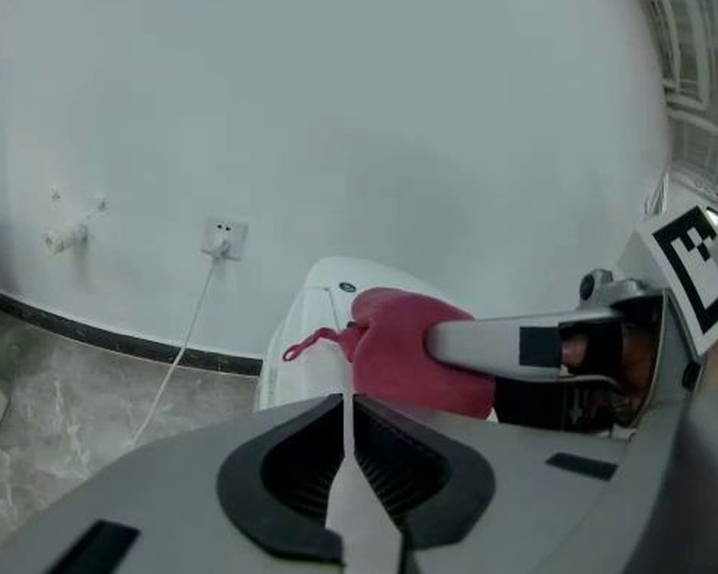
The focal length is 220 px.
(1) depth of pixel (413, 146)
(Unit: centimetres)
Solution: Roughly 40.5 cm from the viewpoint.
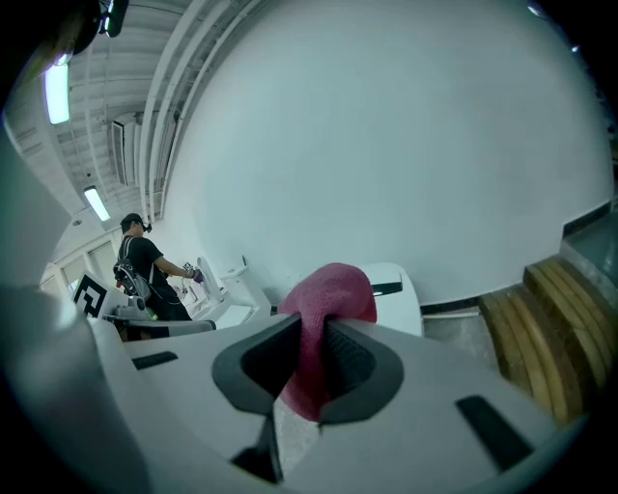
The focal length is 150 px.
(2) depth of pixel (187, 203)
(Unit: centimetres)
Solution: Roughly 163.1 cm from the viewpoint.
